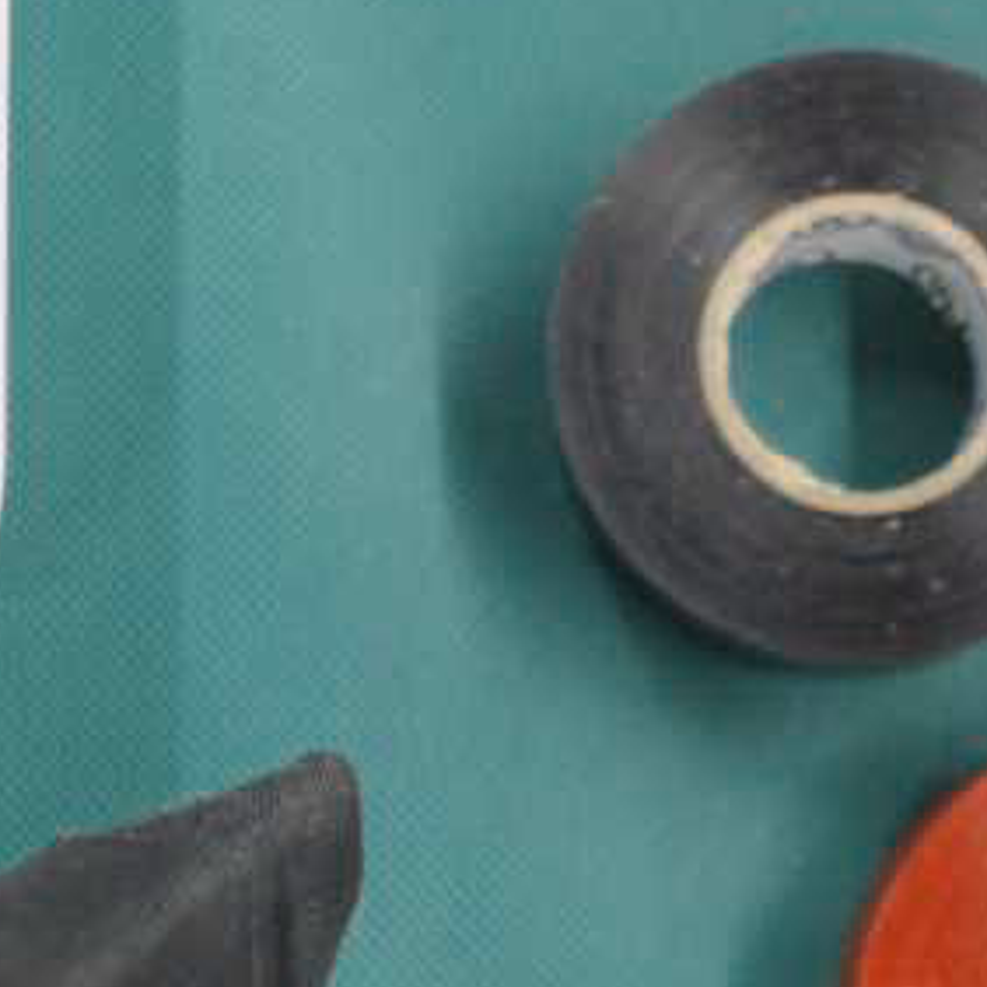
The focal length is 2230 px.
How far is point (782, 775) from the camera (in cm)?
26.2
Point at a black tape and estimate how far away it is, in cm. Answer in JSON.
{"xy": [799, 579], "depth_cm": 24.6}
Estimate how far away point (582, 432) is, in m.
0.246
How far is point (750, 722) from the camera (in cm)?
26.2
